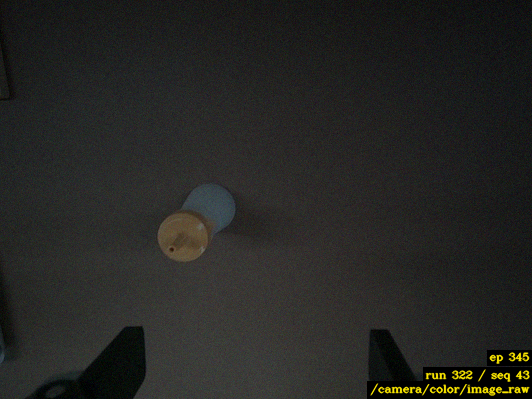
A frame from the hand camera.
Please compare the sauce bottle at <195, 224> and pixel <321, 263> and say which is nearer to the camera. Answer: sauce bottle at <195, 224>
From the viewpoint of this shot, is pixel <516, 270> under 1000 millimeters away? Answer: yes
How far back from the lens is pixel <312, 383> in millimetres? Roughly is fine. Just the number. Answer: 600
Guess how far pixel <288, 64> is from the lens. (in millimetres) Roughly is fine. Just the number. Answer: 510
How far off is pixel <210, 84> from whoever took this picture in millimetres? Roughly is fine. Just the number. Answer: 525
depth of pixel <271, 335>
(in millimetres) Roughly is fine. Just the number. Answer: 590
